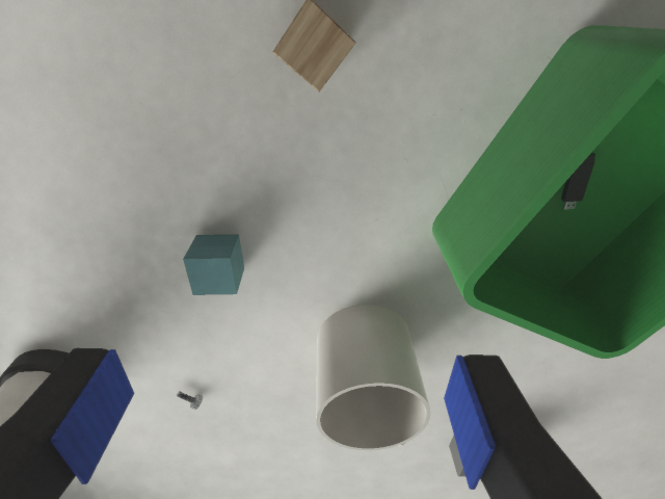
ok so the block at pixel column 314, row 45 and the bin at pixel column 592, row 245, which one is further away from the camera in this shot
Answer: bin
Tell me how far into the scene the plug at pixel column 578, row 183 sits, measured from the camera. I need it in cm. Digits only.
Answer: 25.9
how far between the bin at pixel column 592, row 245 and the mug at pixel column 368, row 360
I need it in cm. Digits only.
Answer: 20.1
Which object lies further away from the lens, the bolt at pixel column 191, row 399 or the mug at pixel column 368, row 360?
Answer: bolt
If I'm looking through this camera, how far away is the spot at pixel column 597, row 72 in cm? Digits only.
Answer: 18.5
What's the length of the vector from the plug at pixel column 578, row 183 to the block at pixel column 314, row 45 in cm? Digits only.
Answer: 20.3
